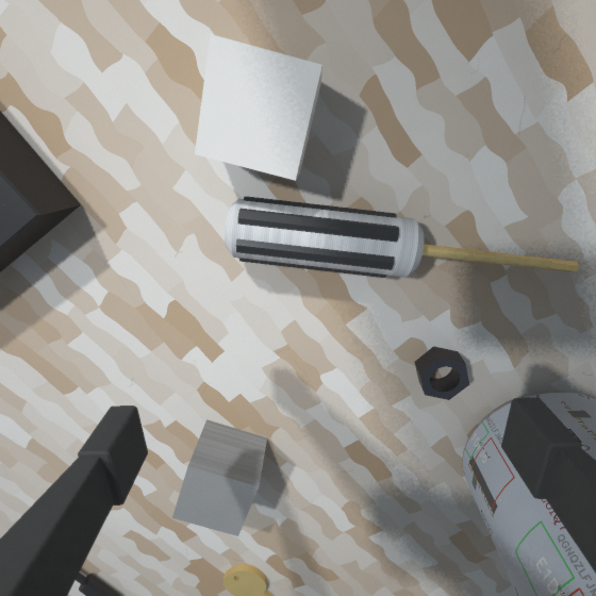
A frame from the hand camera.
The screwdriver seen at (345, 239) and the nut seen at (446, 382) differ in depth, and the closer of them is the screwdriver.
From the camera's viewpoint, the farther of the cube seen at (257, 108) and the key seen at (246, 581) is the key.
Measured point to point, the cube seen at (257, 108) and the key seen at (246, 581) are 10.1 inches apart.
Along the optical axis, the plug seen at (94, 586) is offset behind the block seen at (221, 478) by 2.8 inches.
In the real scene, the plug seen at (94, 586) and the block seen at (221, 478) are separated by 6.0 inches, point to point.
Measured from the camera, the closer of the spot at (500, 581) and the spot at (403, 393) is the spot at (403, 393).
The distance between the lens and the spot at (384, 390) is 7.0 inches.
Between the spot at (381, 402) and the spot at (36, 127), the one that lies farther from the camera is the spot at (381, 402).
